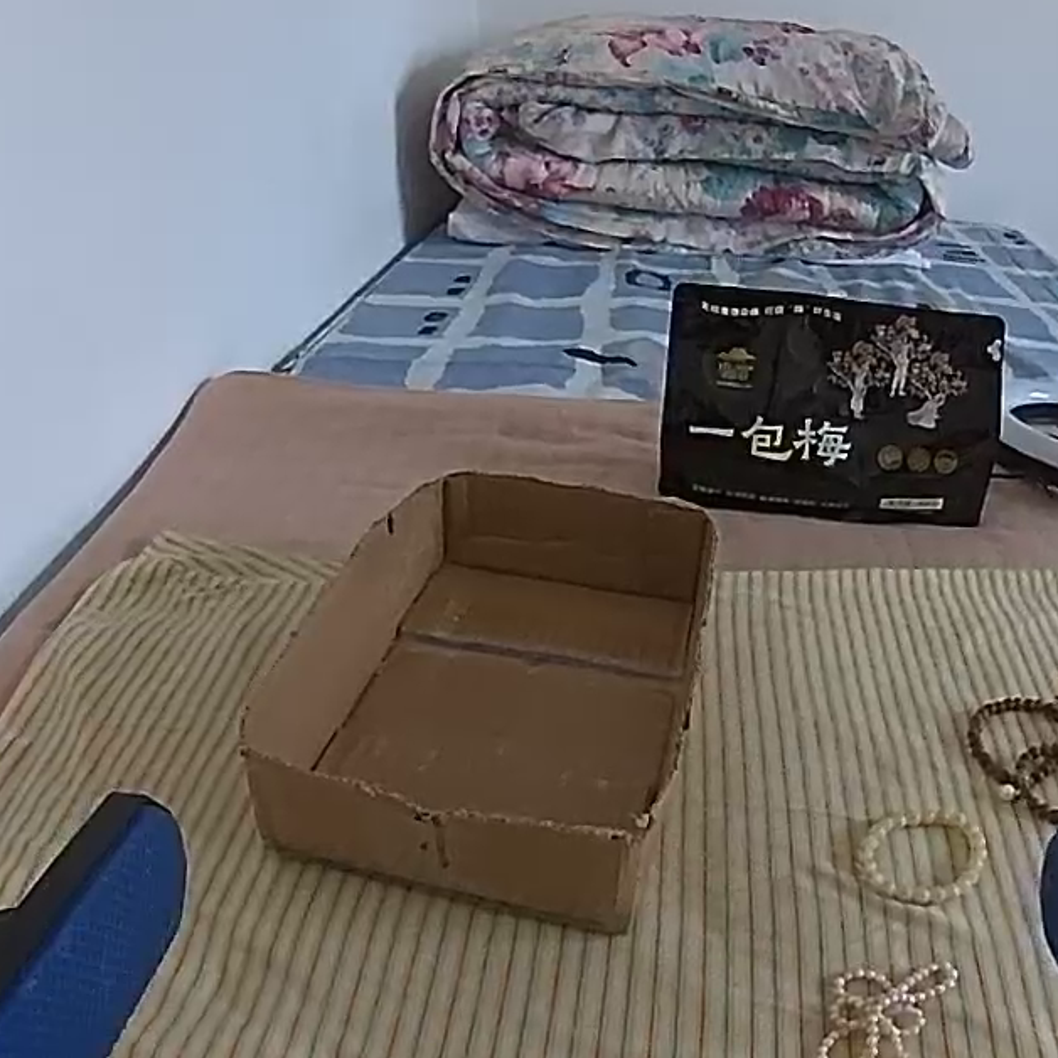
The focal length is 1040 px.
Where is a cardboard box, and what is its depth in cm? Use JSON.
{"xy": [472, 718], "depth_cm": 49.9}
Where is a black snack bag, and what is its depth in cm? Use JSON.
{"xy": [828, 406], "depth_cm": 69.5}
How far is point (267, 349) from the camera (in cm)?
98.0
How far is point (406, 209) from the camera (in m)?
1.435
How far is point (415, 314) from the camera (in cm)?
114.5
